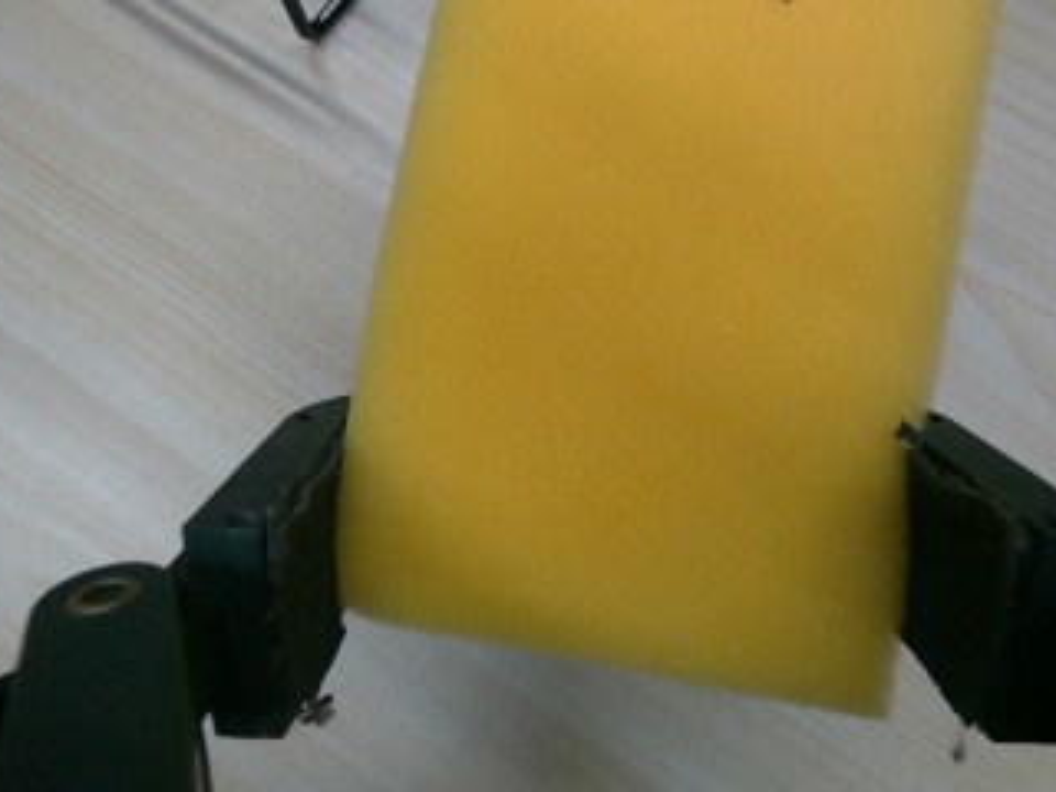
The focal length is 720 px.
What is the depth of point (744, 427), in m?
0.086
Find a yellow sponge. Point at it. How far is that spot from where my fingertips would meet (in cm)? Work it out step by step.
Where the fingertips would meet: pixel (600, 437), depth ~ 11.2 cm
Yellow sponge: pixel (648, 358), depth ~ 8.6 cm
Ahead = object depth - fingertip depth = 8.6 - 11.2 = -2.6 cm
Right of the fingertips ~ 0.4 cm
Down from the fingertips ~ -1.1 cm
Straight-line distance = sqrt(ahead**2 + right**2 + down**2) = sqrt((-2.6)**2 + 0.4**2 + (-1.1)**2) = 2.9 cm
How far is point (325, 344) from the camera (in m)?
0.182
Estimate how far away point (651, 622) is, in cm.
8.6
